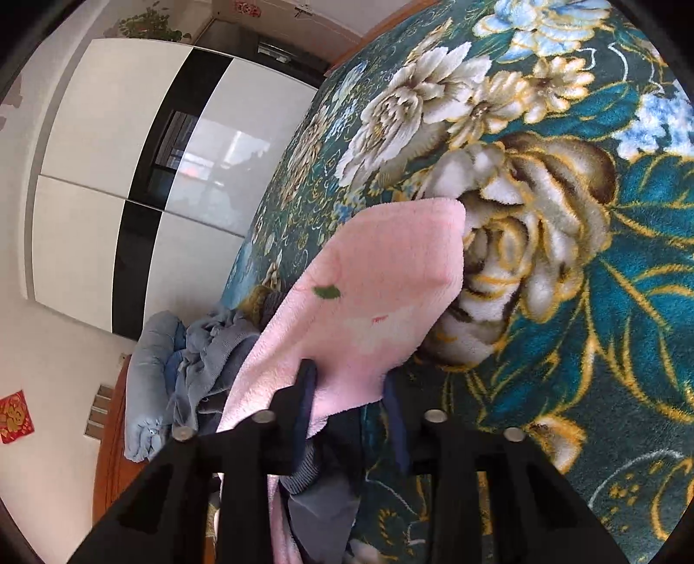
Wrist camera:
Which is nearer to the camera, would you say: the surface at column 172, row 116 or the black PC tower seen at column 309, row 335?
Can't see any black PC tower
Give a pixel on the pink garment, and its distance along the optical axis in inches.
column 382, row 286, 4.5 inches
